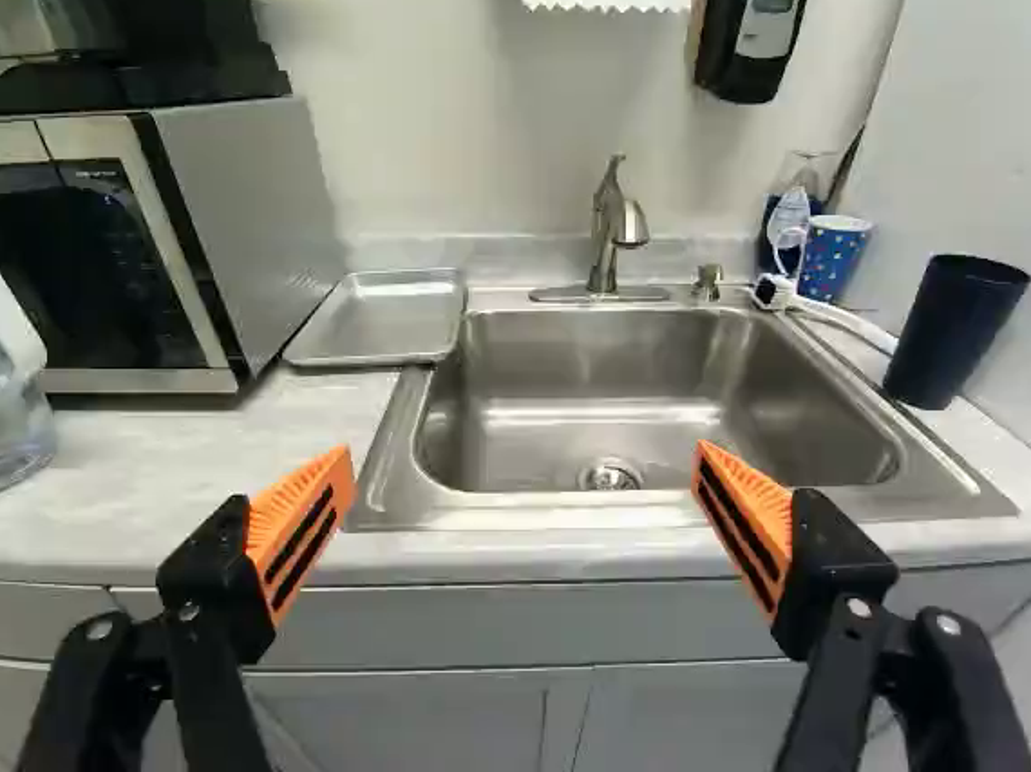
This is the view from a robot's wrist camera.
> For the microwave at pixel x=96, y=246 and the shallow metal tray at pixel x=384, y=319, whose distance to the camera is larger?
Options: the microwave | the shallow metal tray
the shallow metal tray
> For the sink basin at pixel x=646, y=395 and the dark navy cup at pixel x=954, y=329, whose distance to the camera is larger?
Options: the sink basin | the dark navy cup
the sink basin
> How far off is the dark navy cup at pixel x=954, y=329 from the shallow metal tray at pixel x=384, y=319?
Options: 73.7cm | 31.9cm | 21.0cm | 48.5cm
73.7cm
